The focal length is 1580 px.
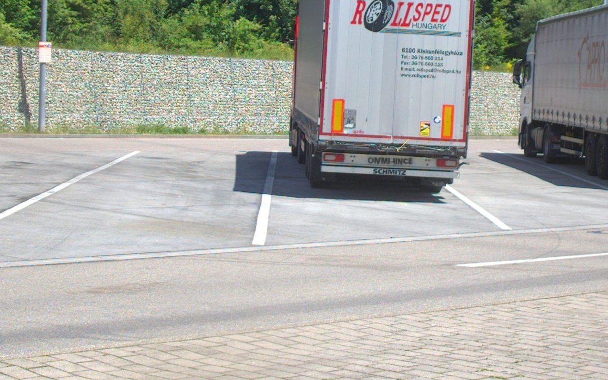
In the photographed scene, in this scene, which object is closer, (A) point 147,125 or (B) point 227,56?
(A) point 147,125

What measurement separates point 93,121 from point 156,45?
491 cm

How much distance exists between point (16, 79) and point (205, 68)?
7748 millimetres

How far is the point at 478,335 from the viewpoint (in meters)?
10.3

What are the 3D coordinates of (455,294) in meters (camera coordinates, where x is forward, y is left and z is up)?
(13.51, -1.29, -0.89)

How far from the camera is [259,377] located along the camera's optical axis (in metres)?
8.50

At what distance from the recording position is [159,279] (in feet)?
48.1

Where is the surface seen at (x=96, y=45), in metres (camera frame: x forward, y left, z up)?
(51.46, 6.75, 4.67)

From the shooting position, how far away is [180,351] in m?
9.17

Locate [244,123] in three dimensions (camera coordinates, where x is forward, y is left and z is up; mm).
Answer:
(54208, 2020, 2250)

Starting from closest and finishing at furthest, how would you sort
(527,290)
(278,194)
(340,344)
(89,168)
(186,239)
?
1. (340,344)
2. (527,290)
3. (186,239)
4. (278,194)
5. (89,168)

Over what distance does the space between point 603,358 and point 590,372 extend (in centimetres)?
50

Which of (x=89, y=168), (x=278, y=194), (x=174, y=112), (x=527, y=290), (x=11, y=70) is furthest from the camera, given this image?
(x=174, y=112)

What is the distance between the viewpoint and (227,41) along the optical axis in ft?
188

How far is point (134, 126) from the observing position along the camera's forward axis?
50511 millimetres

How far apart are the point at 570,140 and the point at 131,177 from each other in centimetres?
1678

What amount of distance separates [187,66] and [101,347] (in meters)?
43.0

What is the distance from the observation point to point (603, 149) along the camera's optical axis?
124 ft

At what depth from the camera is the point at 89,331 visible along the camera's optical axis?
35.5 ft

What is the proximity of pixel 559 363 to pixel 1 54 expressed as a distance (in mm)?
39991

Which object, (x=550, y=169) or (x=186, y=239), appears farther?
(x=550, y=169)

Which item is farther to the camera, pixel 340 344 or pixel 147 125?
pixel 147 125

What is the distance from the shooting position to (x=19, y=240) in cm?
1821
